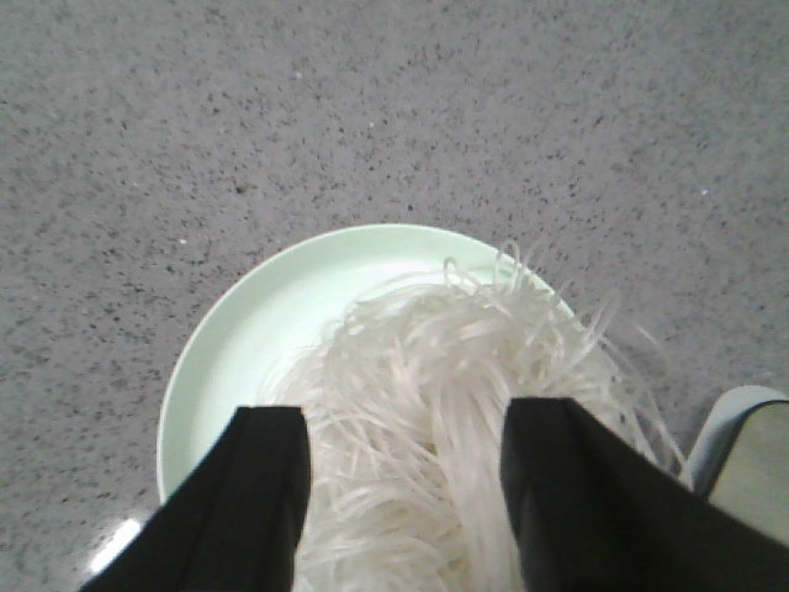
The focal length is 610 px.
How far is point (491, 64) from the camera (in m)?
0.36
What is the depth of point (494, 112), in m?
0.34
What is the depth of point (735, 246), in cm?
29.8
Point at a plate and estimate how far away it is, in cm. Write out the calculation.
Location: (275, 313)
Opposite edges: (160, 417), (438, 229)
Apparent span = √((438 − 160)² + (417 − 229)²) = 336 px
Actual span ≈ 14.2 cm
Depth = focal length × actual span ÷ apparent span = 610 × 14.2 ÷ 336 = 25.8 cm
